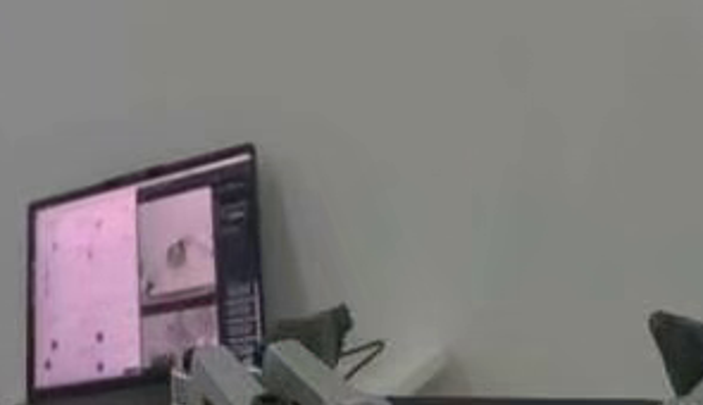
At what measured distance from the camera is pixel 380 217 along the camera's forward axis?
2.809ft

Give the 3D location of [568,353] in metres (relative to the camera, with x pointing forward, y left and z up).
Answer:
(0.760, -0.213, -0.148)

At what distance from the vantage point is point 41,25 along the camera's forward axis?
3.571 ft

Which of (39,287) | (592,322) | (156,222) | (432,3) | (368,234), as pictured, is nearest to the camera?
(592,322)

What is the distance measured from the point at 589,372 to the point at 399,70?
364mm

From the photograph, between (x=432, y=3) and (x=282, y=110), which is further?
(x=282, y=110)

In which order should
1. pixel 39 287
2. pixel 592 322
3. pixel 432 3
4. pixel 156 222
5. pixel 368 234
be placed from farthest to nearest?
pixel 39 287 > pixel 156 222 > pixel 368 234 > pixel 432 3 > pixel 592 322

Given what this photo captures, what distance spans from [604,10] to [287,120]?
1.240ft

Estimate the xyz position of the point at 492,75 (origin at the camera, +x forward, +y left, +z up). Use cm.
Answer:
(77.8, -14.3, 12.9)

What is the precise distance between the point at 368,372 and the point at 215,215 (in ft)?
0.872

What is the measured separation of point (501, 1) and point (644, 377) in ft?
1.285

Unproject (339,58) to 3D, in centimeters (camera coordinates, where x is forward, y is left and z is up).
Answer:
(86.7, 1.1, 15.9)

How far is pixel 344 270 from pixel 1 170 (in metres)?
0.545

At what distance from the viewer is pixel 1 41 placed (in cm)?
112.7

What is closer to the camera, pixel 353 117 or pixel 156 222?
pixel 353 117

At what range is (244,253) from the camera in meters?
0.895

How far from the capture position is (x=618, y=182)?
721mm

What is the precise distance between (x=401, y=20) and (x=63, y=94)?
49.6cm

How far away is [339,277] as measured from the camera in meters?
0.888

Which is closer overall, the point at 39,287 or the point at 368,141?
the point at 368,141

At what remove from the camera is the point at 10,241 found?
3.768ft

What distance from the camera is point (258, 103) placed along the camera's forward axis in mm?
926

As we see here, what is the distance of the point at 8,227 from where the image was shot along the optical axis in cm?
114.7
